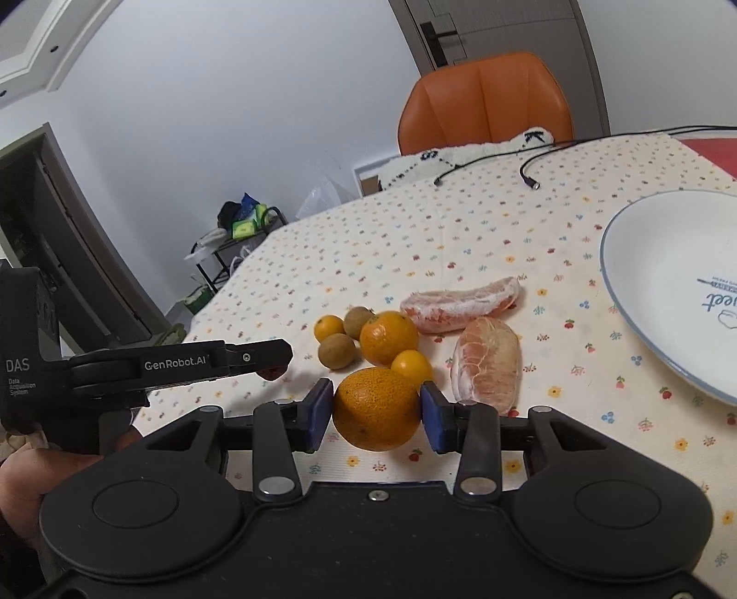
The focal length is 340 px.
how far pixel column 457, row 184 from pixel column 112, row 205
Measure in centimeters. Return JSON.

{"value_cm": 273.4}

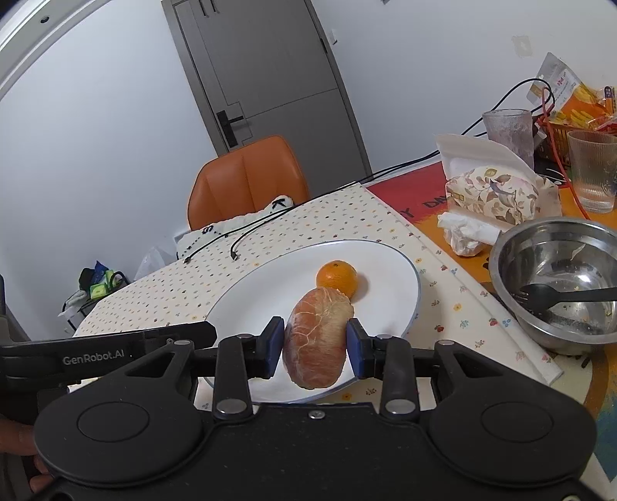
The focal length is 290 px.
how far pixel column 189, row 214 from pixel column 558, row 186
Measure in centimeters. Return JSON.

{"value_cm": 106.4}

